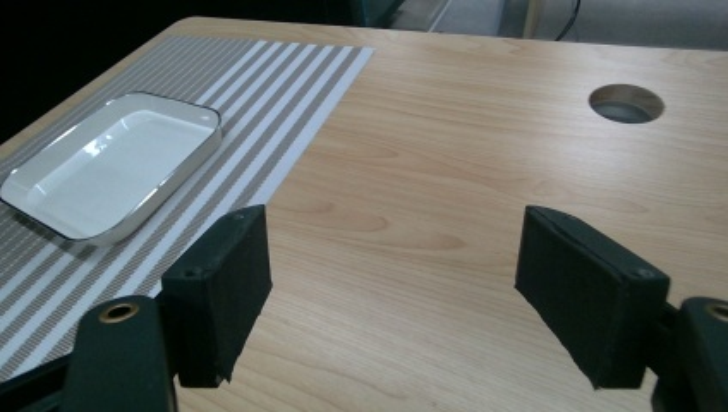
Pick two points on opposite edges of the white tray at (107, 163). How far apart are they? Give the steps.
True span ~ 16.0 cm
Edge pixels: (42, 223), (202, 107)
Span in pixels = sqrt((202 - 42)**2 + (223 - 107)**2) = 198 px
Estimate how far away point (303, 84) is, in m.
0.36
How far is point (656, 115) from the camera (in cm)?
27.4
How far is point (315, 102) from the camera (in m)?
0.34
